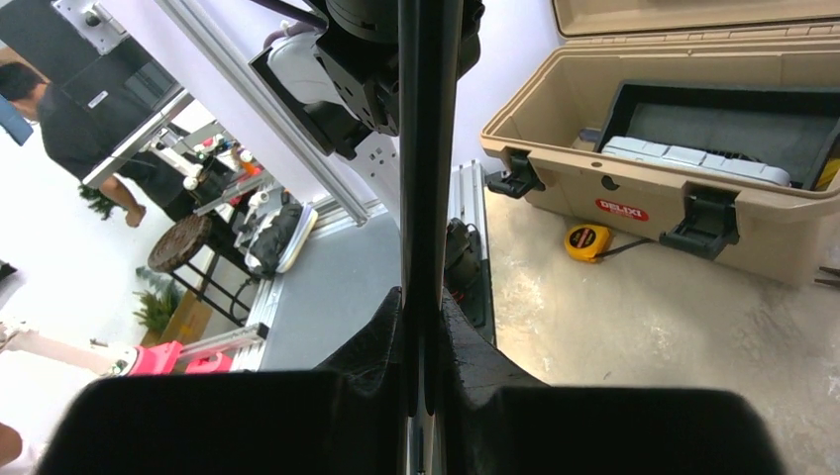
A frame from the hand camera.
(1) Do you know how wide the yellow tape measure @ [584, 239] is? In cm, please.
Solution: 6.5 centimetres
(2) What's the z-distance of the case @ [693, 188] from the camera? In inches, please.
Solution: 17.5 inches
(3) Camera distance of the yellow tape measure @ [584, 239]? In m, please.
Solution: 0.650 metres
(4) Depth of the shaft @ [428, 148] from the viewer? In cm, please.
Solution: 8.4 centimetres
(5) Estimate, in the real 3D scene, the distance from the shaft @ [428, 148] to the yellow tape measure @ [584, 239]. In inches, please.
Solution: 24.2 inches
